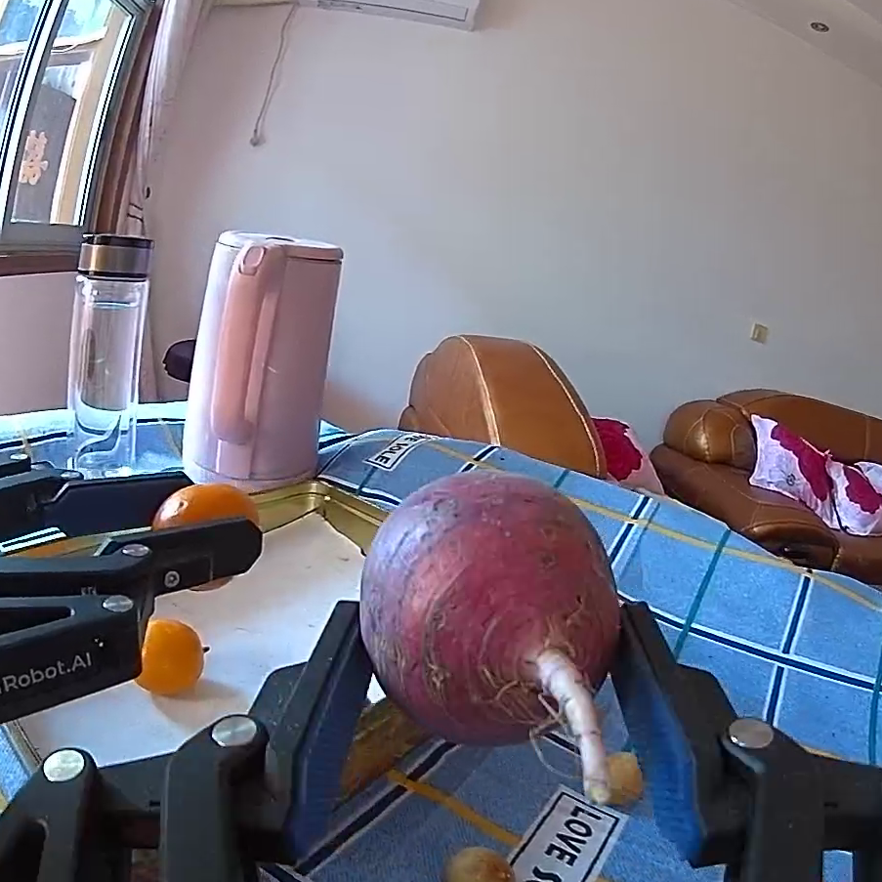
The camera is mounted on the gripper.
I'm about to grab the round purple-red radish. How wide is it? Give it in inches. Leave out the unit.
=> 1.7
